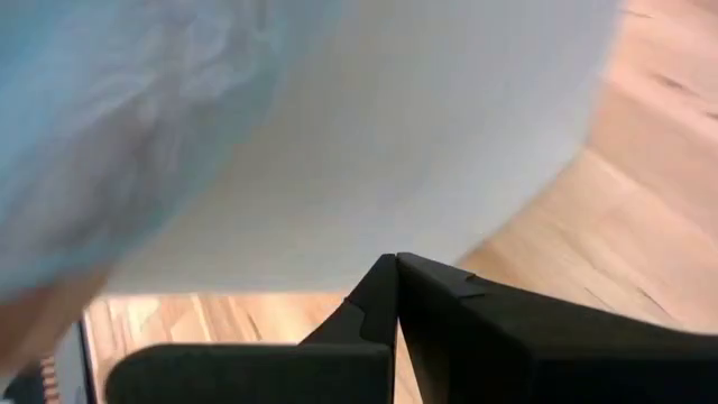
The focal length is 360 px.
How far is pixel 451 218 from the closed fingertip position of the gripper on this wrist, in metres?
0.117

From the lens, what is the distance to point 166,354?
0.119 feet

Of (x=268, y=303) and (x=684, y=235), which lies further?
(x=268, y=303)

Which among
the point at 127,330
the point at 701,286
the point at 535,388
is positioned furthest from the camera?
the point at 127,330

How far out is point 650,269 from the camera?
8.02 inches

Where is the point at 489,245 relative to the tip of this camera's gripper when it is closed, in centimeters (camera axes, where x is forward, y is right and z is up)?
(14.1, 7.9, -1.0)

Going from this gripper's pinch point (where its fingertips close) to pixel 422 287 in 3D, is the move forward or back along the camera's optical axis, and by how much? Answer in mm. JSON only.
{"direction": "back", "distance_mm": 28}

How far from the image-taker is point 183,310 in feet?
1.264

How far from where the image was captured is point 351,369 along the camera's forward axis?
36 millimetres

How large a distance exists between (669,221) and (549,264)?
0.222ft

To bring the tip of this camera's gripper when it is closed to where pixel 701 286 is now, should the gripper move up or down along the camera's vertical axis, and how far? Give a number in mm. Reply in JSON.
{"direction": "down", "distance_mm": 25}

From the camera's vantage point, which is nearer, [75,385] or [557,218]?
[557,218]

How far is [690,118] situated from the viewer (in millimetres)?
212

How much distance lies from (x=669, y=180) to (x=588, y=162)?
0.139 feet

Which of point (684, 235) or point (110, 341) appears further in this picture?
point (110, 341)

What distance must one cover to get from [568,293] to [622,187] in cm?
7.3

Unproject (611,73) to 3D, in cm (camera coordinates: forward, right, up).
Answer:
(24.0, 16.8, 8.7)

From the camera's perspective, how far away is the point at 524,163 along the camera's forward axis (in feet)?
0.741

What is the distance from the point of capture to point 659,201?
210 mm

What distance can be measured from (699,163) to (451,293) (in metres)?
0.227

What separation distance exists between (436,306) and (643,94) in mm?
242

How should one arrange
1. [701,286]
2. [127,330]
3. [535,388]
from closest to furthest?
[535,388]
[701,286]
[127,330]

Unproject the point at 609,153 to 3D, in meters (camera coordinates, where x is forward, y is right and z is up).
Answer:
(0.228, 0.158, 0.032)

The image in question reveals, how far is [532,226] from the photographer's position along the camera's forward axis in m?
0.240

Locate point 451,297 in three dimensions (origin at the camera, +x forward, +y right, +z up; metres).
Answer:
(0.066, 0.017, -0.017)

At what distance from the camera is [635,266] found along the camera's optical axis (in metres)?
0.207

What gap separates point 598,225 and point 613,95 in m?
0.087
